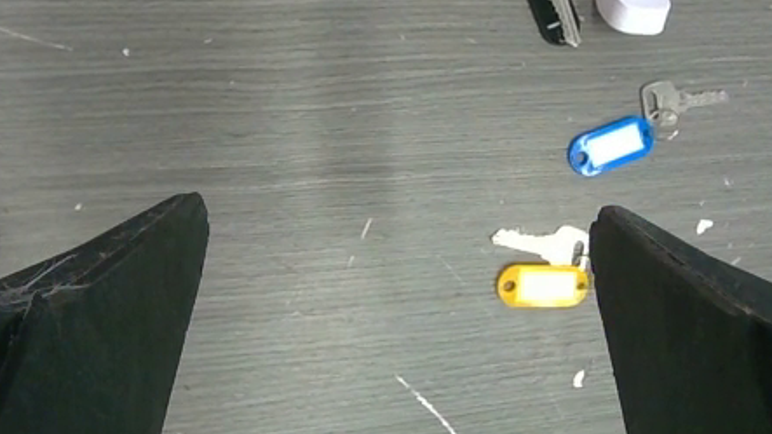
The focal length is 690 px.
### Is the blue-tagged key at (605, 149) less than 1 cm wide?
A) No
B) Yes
A)

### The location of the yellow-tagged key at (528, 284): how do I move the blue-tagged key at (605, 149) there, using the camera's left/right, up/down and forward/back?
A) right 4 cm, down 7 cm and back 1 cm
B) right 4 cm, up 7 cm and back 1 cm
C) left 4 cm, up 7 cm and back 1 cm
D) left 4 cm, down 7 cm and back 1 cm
D)

